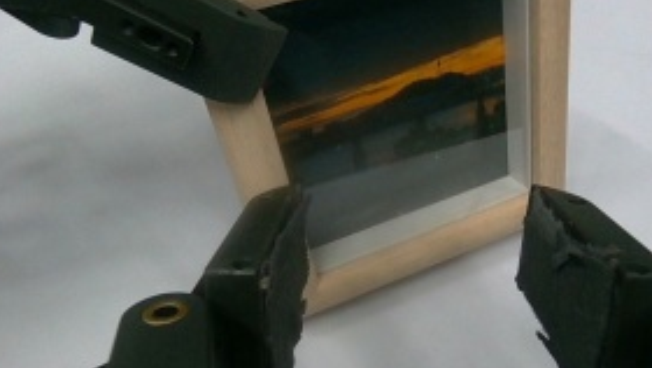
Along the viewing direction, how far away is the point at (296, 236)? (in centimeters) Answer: 9.1 cm
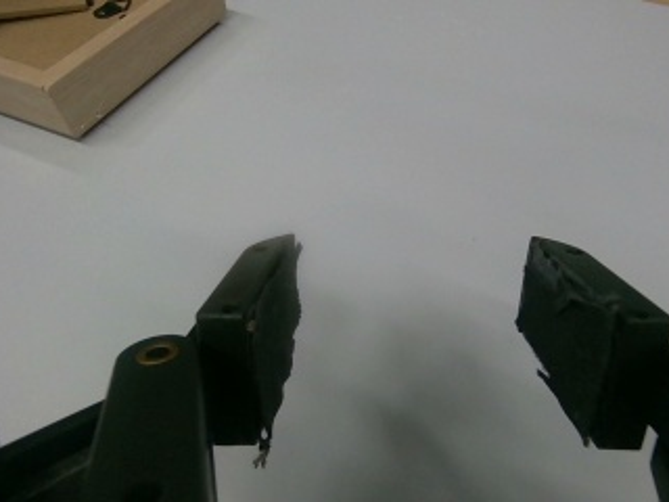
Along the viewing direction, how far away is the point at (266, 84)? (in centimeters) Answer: 23.5 cm
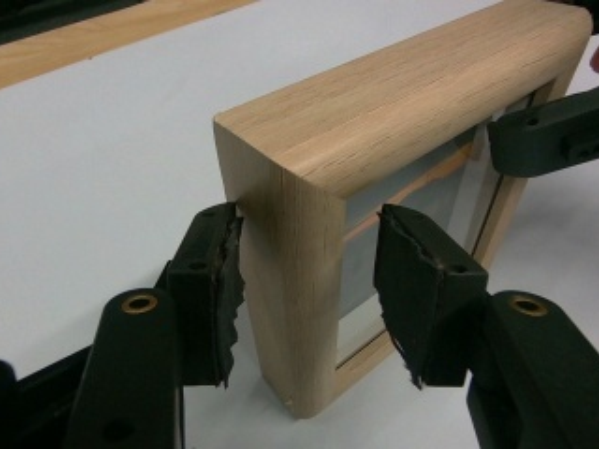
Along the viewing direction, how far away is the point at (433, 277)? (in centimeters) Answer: 7.4 cm
